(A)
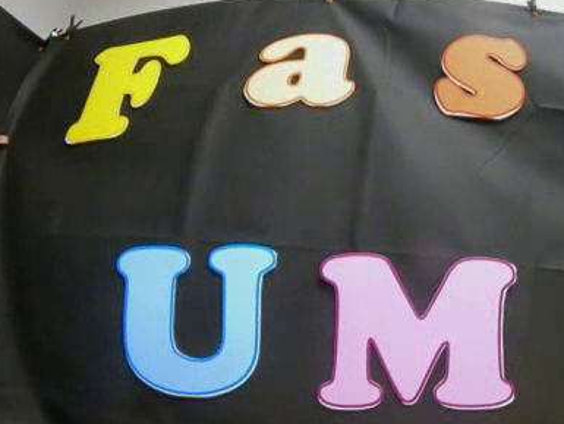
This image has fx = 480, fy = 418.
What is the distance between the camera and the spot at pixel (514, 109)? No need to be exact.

About 89 cm

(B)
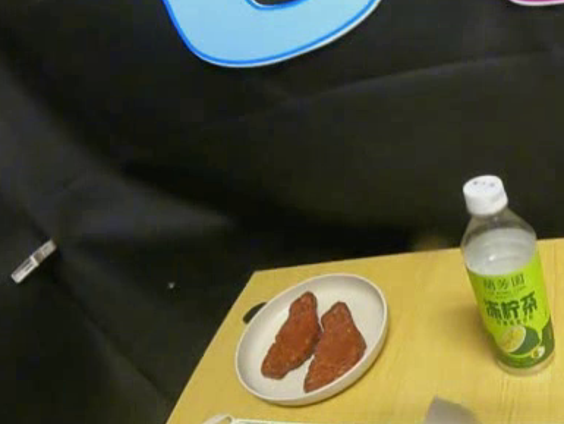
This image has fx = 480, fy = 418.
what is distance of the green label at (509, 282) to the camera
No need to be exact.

About 32 cm

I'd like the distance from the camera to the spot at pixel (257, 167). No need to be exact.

About 70 cm

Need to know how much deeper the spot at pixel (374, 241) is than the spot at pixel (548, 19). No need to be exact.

About 27 cm

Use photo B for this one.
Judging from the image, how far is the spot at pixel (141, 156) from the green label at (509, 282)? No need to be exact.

About 61 cm

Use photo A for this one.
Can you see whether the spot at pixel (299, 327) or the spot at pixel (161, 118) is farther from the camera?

The spot at pixel (161, 118)

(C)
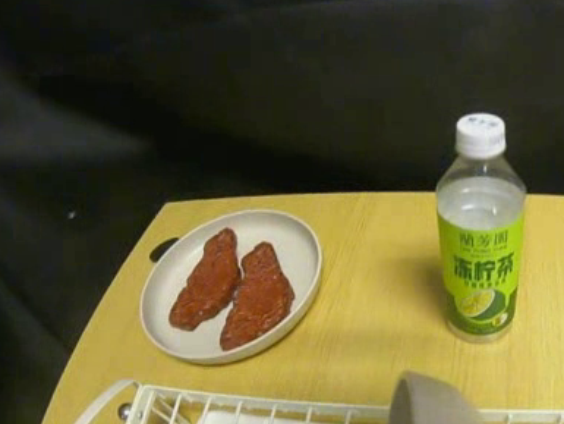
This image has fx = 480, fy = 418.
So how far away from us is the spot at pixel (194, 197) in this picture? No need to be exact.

About 73 cm

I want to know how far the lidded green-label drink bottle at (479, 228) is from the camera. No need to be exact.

About 29 cm

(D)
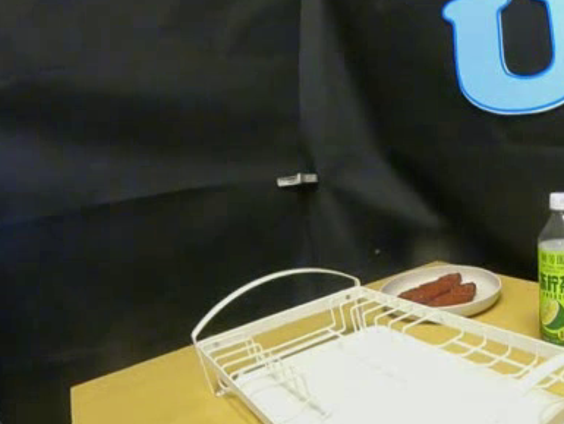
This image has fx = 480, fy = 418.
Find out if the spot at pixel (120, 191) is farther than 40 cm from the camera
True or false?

True

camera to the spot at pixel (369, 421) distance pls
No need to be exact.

About 41 cm

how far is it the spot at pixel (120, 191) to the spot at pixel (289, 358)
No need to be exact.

About 64 cm

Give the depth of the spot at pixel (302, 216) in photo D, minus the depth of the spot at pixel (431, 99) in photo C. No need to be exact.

68 cm

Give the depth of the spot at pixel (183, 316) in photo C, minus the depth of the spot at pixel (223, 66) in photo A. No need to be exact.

-57 cm

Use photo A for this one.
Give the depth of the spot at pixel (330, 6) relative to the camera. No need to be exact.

About 107 cm

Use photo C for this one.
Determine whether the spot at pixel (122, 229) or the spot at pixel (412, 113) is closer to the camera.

The spot at pixel (412, 113)

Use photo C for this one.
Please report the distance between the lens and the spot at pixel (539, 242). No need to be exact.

About 44 cm

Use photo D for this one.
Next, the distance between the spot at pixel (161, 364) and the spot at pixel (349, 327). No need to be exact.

About 31 cm

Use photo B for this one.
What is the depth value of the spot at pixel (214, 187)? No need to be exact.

About 75 cm

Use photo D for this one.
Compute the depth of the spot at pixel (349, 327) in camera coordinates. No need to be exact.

About 65 cm

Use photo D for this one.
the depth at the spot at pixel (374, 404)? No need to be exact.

About 44 cm

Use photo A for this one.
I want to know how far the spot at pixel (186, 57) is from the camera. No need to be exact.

About 110 cm

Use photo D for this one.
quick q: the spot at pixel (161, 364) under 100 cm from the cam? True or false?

True

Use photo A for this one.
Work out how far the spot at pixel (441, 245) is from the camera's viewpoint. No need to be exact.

About 82 cm

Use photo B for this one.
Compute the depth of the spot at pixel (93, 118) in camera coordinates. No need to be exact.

About 74 cm

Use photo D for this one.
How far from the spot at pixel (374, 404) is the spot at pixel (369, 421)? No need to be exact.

About 3 cm

